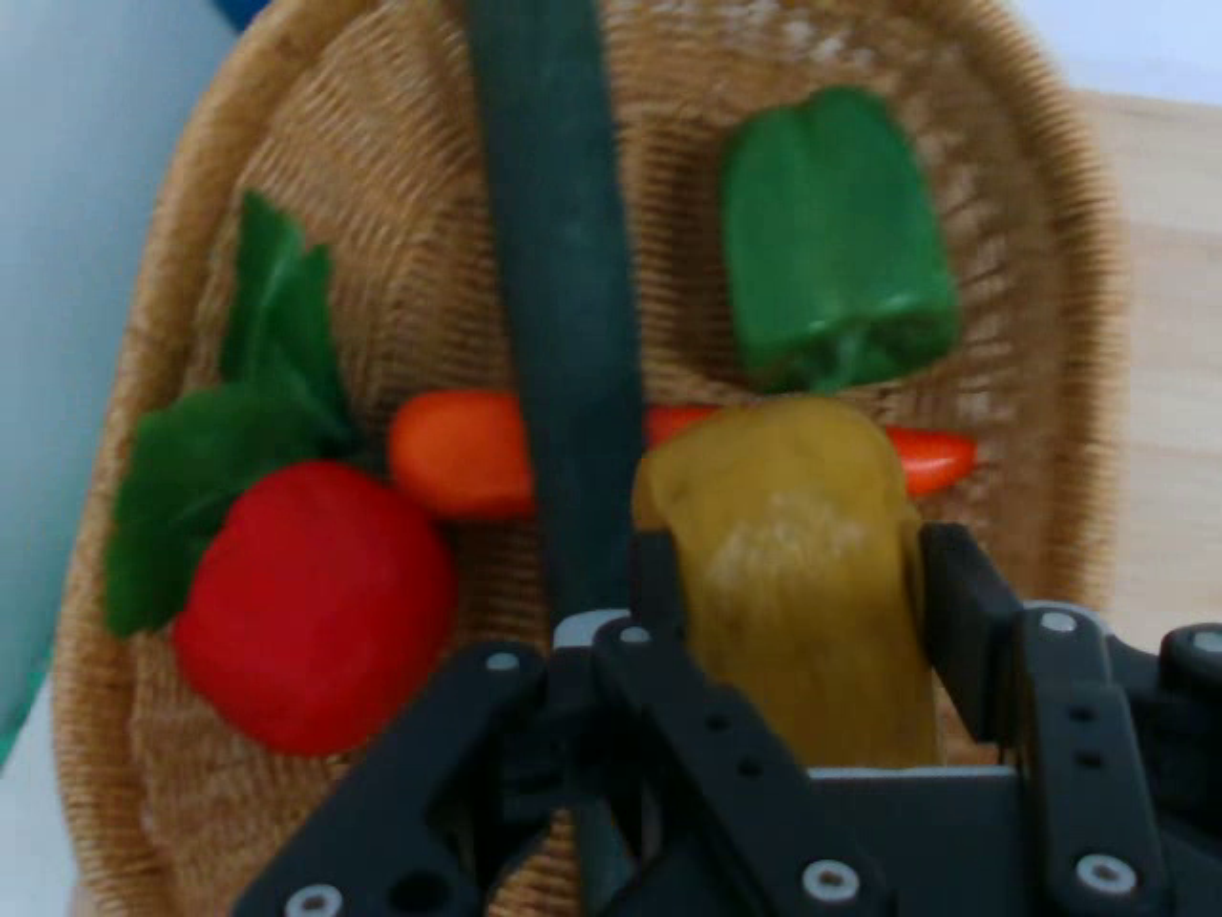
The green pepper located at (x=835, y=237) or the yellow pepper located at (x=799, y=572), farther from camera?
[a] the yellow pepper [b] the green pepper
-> b
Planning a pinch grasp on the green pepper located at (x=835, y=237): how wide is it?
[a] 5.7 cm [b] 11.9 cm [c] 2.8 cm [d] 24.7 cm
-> a
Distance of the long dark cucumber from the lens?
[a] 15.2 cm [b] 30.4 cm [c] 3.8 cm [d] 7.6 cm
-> b
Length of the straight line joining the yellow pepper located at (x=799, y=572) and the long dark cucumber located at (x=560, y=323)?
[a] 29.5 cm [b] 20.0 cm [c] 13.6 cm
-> c
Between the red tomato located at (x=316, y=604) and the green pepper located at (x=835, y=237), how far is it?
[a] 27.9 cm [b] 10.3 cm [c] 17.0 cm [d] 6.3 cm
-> c
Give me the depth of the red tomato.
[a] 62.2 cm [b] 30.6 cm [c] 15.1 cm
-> b
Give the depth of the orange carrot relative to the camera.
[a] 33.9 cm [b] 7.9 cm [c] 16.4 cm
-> a
